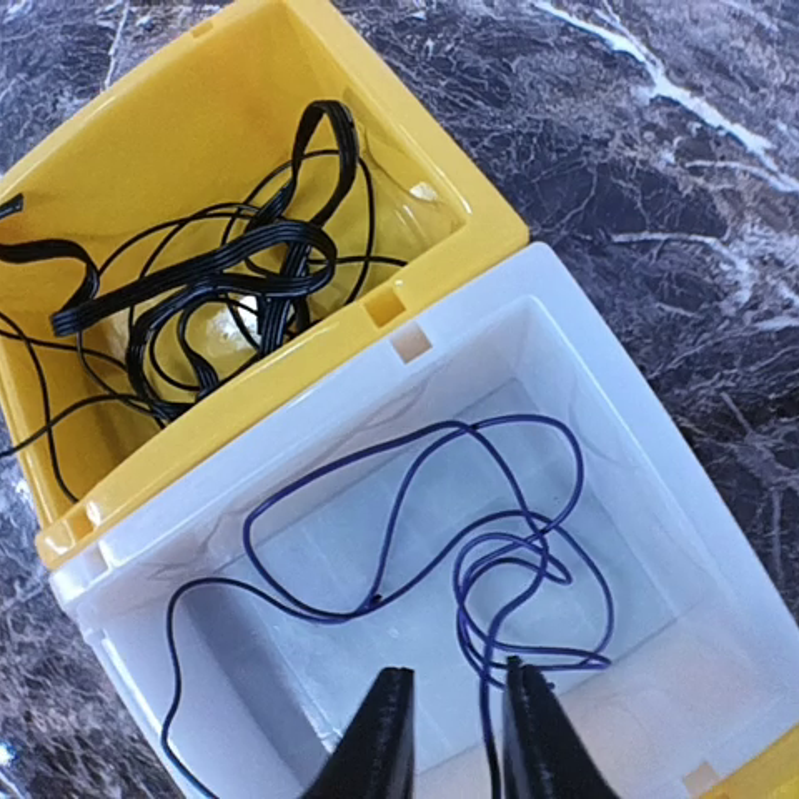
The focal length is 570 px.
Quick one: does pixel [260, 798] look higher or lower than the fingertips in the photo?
Pixel [260, 798] is lower in the photo.
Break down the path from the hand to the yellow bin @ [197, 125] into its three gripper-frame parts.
Shift 8.7 cm to the left, 10.0 cm up and 12.1 cm forward.
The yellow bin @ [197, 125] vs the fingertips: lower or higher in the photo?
In the photo, the yellow bin @ [197, 125] appears higher than the fingertips.
